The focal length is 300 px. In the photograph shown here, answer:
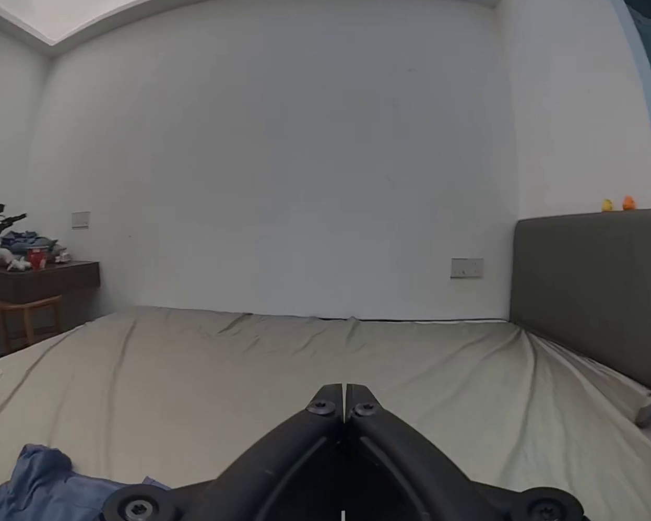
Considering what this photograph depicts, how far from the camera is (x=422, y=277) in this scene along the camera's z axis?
1326 mm

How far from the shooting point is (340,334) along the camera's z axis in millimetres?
1142

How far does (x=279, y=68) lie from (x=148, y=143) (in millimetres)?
788

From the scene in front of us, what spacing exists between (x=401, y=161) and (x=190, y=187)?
39.89 inches

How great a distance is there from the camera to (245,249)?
53.18 inches

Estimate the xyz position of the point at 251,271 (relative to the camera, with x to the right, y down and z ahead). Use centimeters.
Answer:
(-34.5, 5.0, 135.8)

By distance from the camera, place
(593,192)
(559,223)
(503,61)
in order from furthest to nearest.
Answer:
(503,61) → (559,223) → (593,192)

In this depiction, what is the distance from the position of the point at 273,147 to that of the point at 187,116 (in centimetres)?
51.4

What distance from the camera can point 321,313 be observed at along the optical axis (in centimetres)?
135.8

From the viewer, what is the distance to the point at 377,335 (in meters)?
1.119

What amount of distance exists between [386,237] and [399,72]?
83.2 centimetres

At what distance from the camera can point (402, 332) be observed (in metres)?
1.162

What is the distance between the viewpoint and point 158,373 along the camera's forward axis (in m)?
0.720

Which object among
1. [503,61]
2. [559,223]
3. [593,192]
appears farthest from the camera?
[503,61]

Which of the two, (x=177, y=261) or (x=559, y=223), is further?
(x=177, y=261)

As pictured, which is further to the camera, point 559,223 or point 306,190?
point 306,190

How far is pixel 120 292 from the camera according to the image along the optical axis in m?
1.414

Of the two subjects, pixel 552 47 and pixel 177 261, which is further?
pixel 177 261

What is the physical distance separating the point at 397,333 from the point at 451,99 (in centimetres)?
114.8

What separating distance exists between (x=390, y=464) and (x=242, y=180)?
1.389 m

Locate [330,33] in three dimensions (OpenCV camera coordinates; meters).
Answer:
(0.010, -1.170, 1.242)

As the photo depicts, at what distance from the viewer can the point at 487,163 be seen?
1.262m

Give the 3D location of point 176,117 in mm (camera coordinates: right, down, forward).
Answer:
(-785, -736, 1314)
